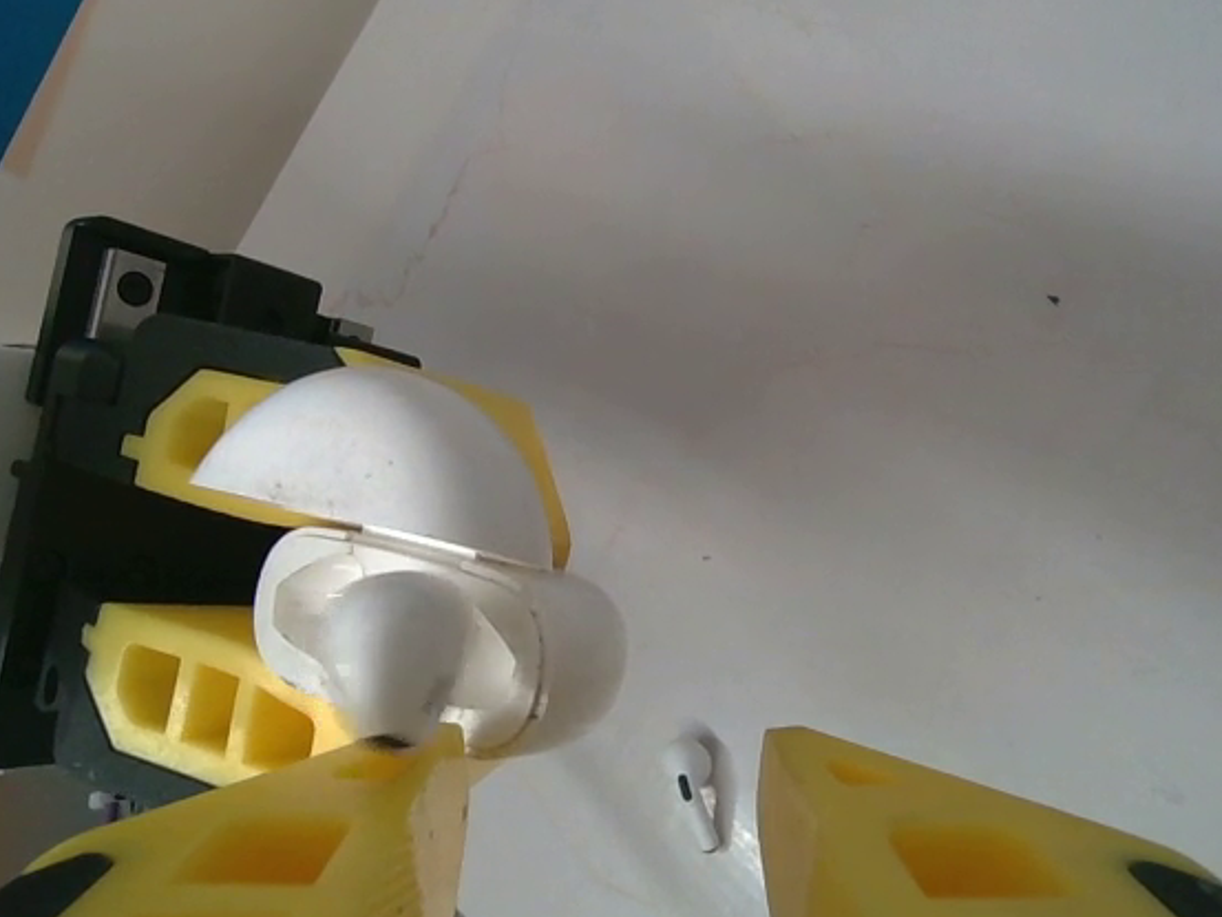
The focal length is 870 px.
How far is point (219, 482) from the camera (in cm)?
9.4
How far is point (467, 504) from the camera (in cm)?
8.2
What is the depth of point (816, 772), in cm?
7.7
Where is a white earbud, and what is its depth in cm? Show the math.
Position in the image: (686, 759)
Edge pixels: (682, 739), (712, 850)
Size in pixels = √((712 − 682)² + (850 − 739)²) = 115 px
Physical size ≈ 3.3 cm
Depth = focal length × physical size / size in pixels = 870 × 3.3 / 115 = 25.0 cm
